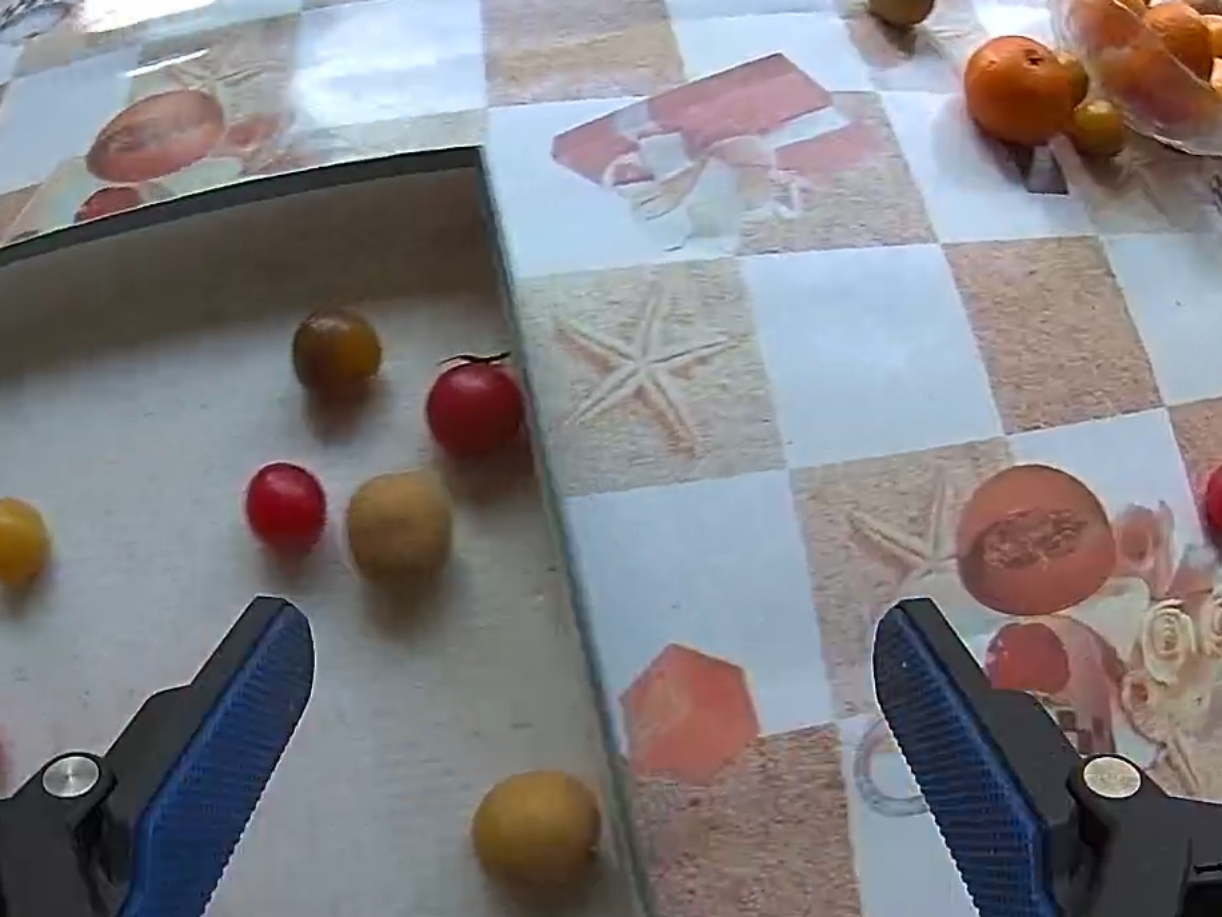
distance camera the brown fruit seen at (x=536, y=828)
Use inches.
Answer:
~5.7 in
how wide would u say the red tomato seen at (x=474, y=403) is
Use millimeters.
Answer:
~23 mm
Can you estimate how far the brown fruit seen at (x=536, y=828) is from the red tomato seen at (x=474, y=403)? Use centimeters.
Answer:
~9.4 cm
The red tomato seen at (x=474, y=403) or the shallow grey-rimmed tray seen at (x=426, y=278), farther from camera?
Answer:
the shallow grey-rimmed tray
